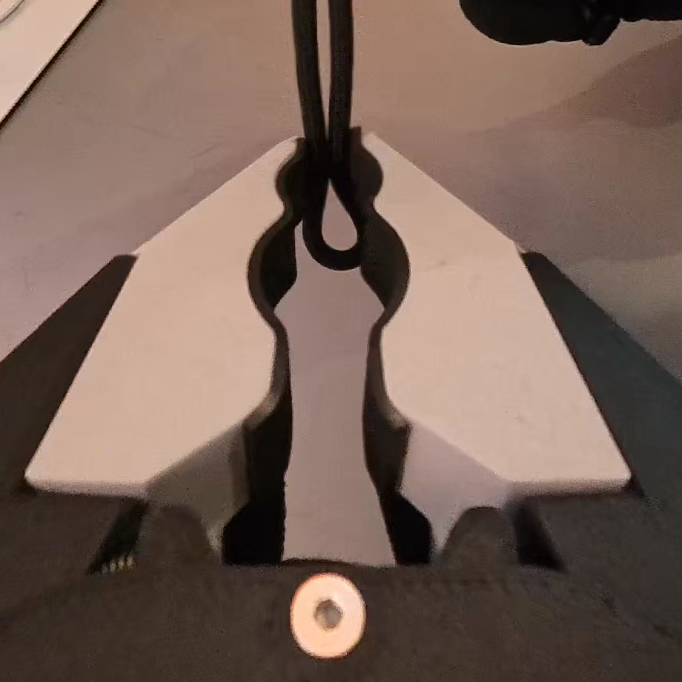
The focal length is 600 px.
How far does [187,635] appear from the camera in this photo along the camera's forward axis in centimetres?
5.5

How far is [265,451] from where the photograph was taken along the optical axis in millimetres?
77

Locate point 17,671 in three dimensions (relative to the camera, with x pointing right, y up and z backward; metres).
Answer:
(-0.025, -0.024, -0.053)

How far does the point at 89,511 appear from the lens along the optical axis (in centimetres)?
6.6

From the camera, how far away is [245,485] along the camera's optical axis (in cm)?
7.8

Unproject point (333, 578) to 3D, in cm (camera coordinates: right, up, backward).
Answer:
(-0.1, -1.9, -5.8)

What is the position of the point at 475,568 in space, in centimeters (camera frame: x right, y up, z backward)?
(1.2, -2.0, -6.2)

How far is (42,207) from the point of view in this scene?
0.284m

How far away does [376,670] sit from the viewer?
5.4 cm

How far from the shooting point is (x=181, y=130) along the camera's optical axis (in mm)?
281

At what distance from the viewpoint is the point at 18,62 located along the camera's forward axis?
30.0 cm

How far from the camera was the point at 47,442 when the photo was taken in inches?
2.79
